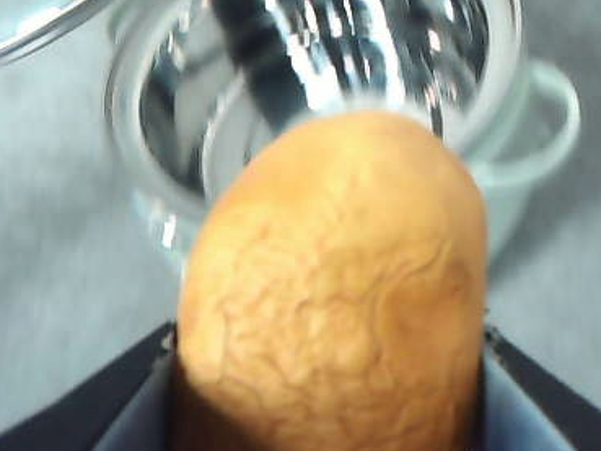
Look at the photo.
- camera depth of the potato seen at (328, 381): 10cm
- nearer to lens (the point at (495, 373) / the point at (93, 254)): the point at (495, 373)
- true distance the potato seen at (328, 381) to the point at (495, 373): 3cm
